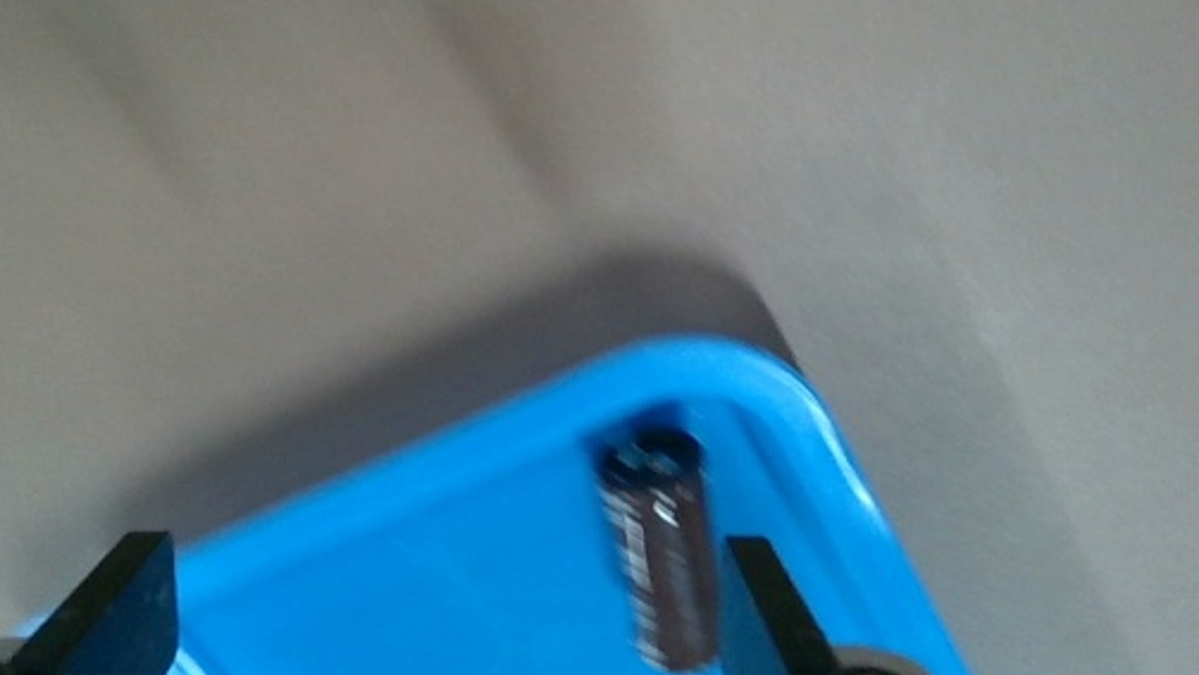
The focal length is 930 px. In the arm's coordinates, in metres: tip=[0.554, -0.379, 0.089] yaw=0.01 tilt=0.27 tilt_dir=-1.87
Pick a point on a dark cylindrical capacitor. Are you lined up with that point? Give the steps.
Dark cylindrical capacitor: at (663, 549)
Spot straight below the gripper: (497, 342)
Gap right in the picture ~ 0.046 m
Gap up in the picture ~ -0.044 m
Picture right, in the arm's axes = (cos(yaw), sin(yaw)) = (cos(0.01), sin(0.01)) = (1.000, 0.010)
Picture up, in the arm's axes = (-sin(yaw), cos(yaw)) = (-0.010, 1.000)
Move = gap right * picture right + gap up * picture up = 0.046 * (1.000, 0.010) + (-0.044) * (-0.010, 1.000) = (0.046, -0.044) m
Goal = tip + move = (0.554, -0.379) + (0.046, -0.044) = (0.600, -0.423) m
Length of the move = sqrt(0.046**2 + (-0.044)**2) = 0.064 m
Lined up (within 0.02 m)? 0.064 >= 0.02, so no
